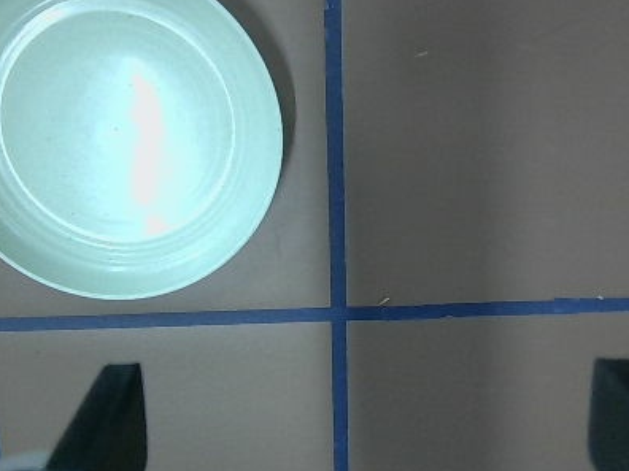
depth of the spot at pixel (237, 122)
[centimetres]
Answer:
About 42.7cm.
Depth to the spot at pixel (469, 56), please. [centimetres]
Answer:
About 42.3cm.
Checking: how far is the spot at pixel (528, 83) from my camera right now (centimetres)?
Answer:
About 42.8cm.
Looking at this photo, what's the depth of the spot at pixel (305, 467) (centimetres)?
Answer:
About 52.3cm.
More than 90cm between the camera and the spot at pixel (281, 111)? True or false?
Answer:
False.
